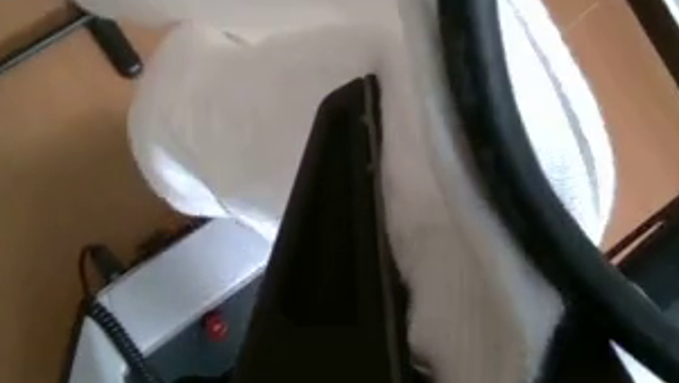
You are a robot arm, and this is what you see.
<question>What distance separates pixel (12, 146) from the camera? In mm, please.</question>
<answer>1169 millimeters.</answer>
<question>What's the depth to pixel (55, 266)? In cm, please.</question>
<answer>That's 118.4 centimeters.</answer>
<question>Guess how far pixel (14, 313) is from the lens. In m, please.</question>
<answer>It's 1.159 meters away.</answer>
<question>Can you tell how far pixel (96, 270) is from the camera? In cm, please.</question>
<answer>It's roughly 119.9 centimeters from the lens.</answer>
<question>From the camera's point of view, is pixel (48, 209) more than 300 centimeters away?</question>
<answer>no</answer>
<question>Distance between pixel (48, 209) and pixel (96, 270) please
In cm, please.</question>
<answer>Around 12.4 centimeters, point to point.</answer>
